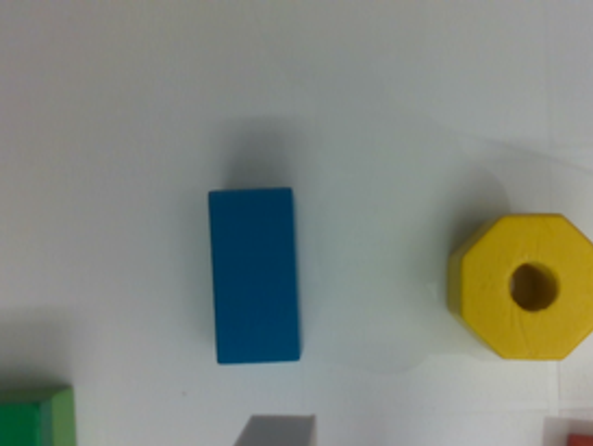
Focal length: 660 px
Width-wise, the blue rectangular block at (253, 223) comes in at 0.028 m.
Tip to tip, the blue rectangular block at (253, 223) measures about 0.059 m.
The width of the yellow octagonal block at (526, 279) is 0.049 m.
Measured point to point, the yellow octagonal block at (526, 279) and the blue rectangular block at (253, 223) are 0.103 m apart.
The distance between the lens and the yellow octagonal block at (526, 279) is 0.249 m.
